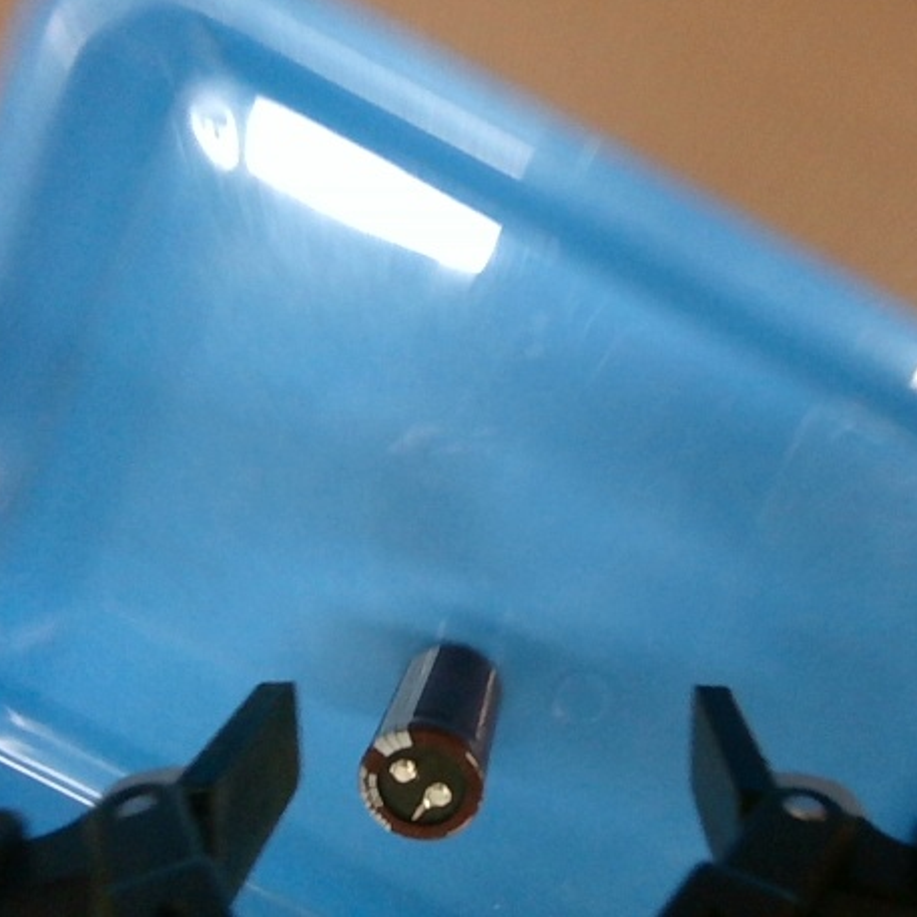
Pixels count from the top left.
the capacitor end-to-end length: 0.05m
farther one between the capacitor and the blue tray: the blue tray
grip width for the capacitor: 0.03m
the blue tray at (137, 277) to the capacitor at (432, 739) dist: 0.14m
